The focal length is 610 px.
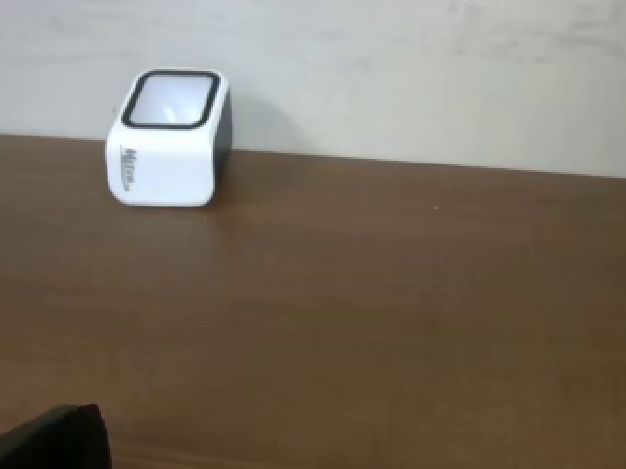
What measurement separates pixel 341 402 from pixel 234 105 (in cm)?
38.7

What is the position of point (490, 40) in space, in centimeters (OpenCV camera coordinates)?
(16.7, -18.3, 55.0)

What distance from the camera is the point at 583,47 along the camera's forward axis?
0.54m

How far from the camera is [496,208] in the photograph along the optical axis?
1.755 ft

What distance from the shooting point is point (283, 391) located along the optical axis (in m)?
0.35

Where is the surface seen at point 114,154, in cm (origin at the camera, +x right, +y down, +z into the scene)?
(-16.2, -6.7, 52.8)

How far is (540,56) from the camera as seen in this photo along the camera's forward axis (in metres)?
0.55

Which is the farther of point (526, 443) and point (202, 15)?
point (202, 15)

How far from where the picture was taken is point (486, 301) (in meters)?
0.41

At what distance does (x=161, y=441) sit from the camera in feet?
1.06

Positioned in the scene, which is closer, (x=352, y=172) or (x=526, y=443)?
(x=526, y=443)

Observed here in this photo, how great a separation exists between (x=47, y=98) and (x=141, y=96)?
171mm

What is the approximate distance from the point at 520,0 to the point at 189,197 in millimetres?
344

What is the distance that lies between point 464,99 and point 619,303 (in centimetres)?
26.3

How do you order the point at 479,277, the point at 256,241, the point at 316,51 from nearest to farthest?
the point at 479,277
the point at 256,241
the point at 316,51

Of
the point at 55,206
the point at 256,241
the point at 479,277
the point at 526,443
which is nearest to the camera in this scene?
the point at 526,443

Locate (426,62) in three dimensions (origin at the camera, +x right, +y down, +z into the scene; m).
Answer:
(0.111, -0.166, 0.574)

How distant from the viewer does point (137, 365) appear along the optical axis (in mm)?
372

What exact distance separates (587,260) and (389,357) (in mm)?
198

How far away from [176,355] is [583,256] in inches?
12.32

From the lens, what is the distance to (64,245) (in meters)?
0.50

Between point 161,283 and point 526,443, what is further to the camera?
point 161,283

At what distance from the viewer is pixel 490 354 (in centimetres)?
36.8
